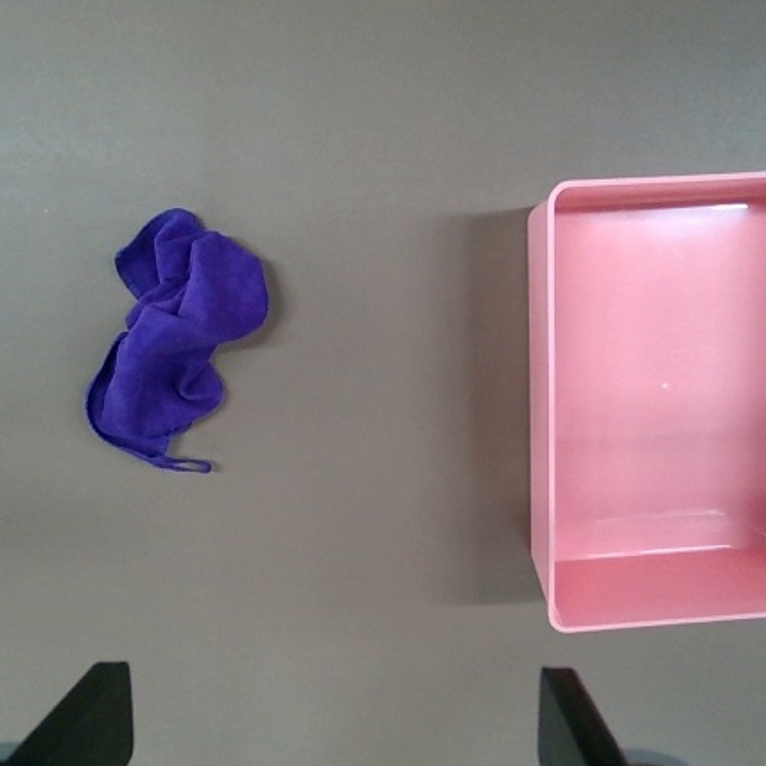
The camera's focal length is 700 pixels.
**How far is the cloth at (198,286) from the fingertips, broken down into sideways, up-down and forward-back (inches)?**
left 4.8 inches, up 4.8 inches, forward 13.6 inches

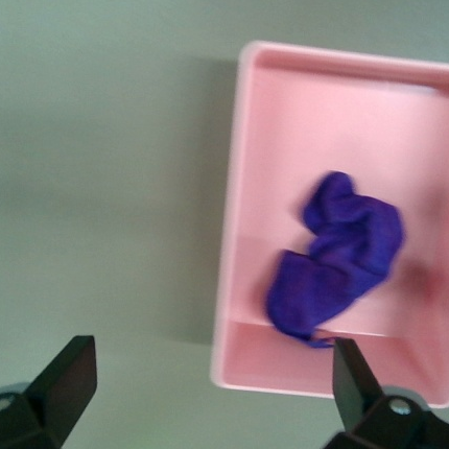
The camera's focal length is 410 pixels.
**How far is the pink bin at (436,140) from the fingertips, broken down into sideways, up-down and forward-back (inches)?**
right 8.4 inches, up 3.6 inches, forward 10.6 inches

